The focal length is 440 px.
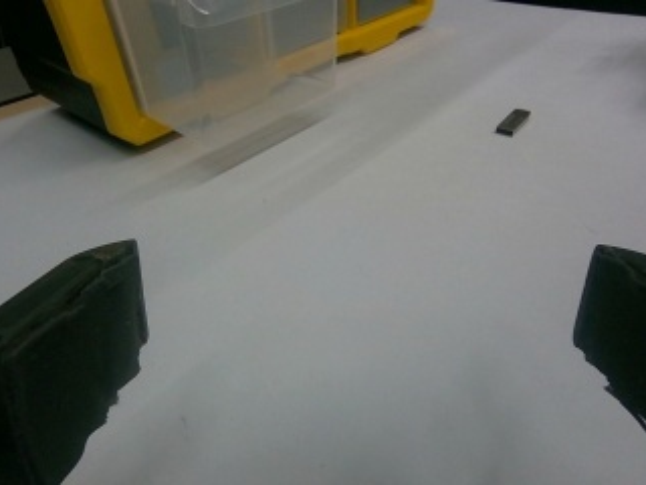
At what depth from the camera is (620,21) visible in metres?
0.483

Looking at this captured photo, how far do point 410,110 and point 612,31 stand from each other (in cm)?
29.4

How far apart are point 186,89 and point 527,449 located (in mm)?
227

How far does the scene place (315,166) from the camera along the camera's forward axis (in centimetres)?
27.9

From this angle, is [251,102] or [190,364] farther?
[251,102]

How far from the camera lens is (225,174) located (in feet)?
0.910

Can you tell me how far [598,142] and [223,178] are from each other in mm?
244

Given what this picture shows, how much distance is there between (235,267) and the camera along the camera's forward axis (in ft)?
0.689

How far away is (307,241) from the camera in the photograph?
0.224m

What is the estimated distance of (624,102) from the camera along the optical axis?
330mm

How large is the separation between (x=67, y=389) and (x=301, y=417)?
10.0 cm

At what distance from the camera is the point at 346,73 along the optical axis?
15.96 inches

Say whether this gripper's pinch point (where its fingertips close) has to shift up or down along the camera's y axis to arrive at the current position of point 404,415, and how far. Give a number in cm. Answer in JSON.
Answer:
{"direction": "down", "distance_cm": 5.2}

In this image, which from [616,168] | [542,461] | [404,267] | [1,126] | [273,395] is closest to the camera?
[542,461]

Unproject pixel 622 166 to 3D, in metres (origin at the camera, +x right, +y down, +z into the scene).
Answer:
(0.180, -0.046, 0.263)

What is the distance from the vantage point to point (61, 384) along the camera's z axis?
0.063 m

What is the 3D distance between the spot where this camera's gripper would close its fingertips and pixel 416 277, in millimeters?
93

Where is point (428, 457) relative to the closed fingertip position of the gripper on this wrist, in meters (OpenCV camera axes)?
(0.025, 0.061, 0.025)

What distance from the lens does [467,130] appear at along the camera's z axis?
30.8 centimetres

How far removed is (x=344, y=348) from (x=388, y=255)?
0.191ft

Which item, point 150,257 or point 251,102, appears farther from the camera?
point 251,102

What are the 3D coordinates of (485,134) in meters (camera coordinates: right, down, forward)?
(0.112, -0.074, 0.302)

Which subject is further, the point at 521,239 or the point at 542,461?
the point at 521,239

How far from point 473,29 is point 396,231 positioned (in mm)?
378

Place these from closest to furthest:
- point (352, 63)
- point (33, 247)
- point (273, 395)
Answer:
point (273, 395)
point (33, 247)
point (352, 63)

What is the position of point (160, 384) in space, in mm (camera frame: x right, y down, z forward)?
(-61, 53, 163)

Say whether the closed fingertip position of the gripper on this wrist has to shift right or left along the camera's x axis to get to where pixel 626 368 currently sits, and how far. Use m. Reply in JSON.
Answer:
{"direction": "right", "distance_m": 0.046}
